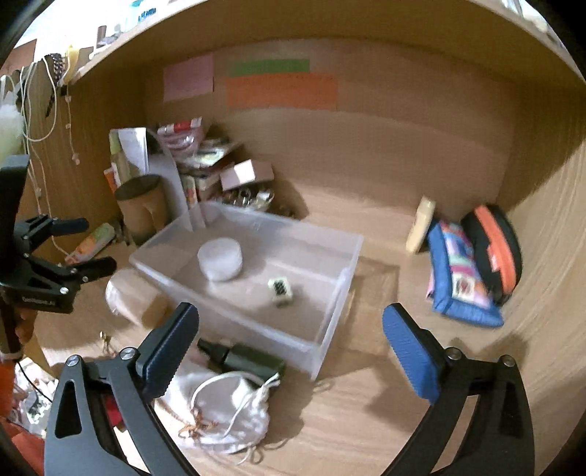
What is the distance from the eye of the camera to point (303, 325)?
255 mm

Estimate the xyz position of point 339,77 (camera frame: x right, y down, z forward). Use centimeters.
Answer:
(7.8, -25.6, 27.4)

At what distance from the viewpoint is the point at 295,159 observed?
0.386 meters

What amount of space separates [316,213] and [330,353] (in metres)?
0.274

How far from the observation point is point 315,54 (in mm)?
259

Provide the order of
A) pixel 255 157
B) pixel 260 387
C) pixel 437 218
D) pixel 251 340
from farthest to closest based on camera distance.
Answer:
pixel 255 157
pixel 437 218
pixel 251 340
pixel 260 387

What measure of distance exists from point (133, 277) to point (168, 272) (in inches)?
3.04

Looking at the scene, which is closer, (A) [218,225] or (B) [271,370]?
(B) [271,370]

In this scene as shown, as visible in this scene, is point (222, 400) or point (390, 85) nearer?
point (222, 400)

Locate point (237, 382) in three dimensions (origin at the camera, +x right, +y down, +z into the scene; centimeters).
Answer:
(-4.3, 11.6, 15.9)

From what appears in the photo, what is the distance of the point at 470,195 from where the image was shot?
0.293m

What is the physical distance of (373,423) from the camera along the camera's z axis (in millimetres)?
157

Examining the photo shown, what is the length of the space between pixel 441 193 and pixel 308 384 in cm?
35.4

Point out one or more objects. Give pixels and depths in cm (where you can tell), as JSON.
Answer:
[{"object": "orange-and-black case", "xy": [494, 249]}, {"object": "blue patterned pouch", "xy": [462, 278], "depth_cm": 22.4}, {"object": "cream bottle", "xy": [421, 223], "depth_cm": 31.7}, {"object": "dark green bottle", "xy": [245, 359], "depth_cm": 18.9}, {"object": "white drawstring pouch", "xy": [223, 410], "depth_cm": 13.5}]

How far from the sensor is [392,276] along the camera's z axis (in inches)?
12.51

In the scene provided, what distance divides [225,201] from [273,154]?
12.3 cm

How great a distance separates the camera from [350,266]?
0.228 metres

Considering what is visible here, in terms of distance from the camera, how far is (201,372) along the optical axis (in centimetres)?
15.7
